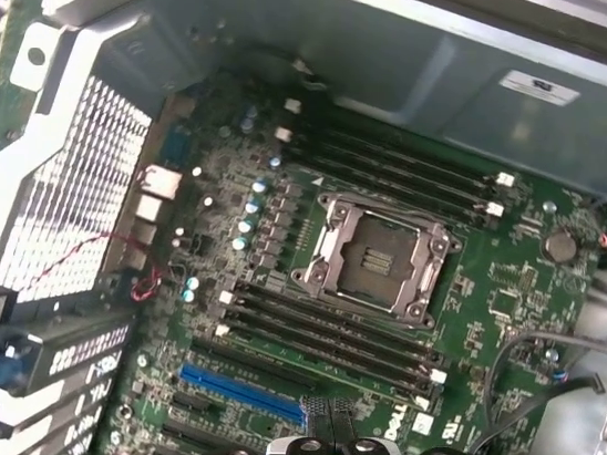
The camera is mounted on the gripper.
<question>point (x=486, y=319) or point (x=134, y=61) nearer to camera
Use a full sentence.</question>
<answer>Of point (x=134, y=61) and point (x=486, y=319), the one nearer the lens is point (x=134, y=61).</answer>
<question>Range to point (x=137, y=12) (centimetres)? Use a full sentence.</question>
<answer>The camera is separated from point (x=137, y=12) by 17.7cm.</answer>
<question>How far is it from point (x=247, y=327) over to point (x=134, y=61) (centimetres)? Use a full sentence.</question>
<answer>Measured point to point, point (x=247, y=327) and point (x=134, y=61) are 17.7cm apart.</answer>
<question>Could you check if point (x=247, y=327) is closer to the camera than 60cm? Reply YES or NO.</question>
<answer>YES</answer>
